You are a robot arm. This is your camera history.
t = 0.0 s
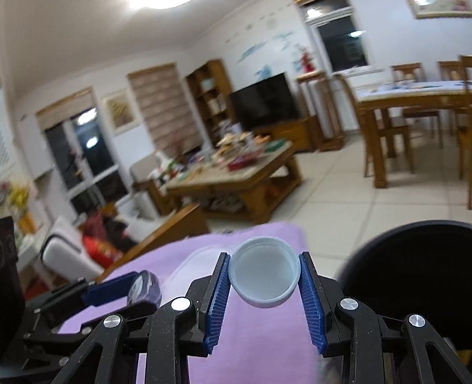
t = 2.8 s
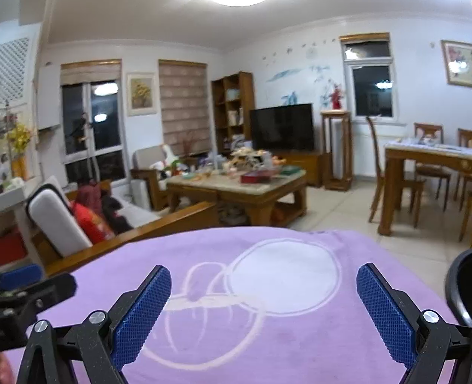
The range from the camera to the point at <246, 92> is 4.2 metres.
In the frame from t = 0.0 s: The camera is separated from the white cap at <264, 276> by 0.1 metres.
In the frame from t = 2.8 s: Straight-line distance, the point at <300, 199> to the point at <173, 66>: 3.4 metres.
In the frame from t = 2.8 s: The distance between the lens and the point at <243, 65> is 4.3 metres.
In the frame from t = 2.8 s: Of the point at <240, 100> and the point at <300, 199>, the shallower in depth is the point at <300, 199>.
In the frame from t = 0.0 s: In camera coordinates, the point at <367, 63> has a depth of 2.7 metres.
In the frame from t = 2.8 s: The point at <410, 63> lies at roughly 2.3 metres from the camera.
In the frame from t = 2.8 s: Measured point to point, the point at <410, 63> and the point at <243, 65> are 3.2 metres apart.
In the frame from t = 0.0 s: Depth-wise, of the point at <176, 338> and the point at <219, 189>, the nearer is the point at <176, 338>.
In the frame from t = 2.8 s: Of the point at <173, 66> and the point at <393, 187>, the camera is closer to the point at <393, 187>.
